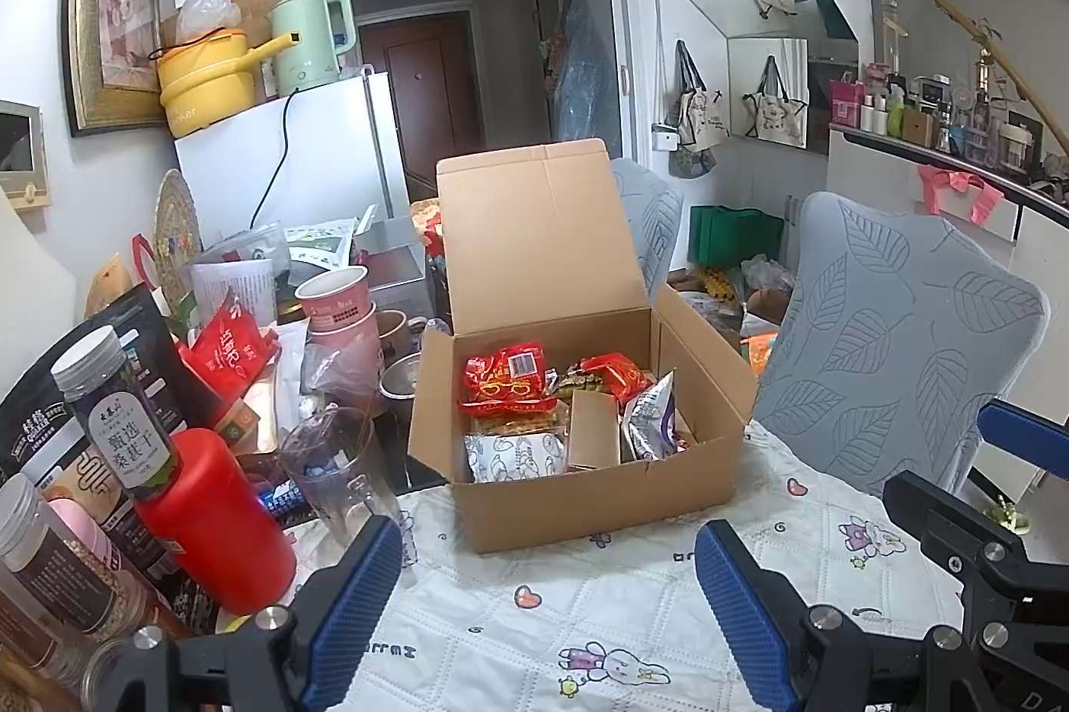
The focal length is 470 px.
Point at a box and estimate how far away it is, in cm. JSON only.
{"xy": [543, 264], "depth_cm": 53.3}
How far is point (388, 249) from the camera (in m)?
0.611
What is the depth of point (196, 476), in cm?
26.9
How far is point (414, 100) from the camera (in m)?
3.125
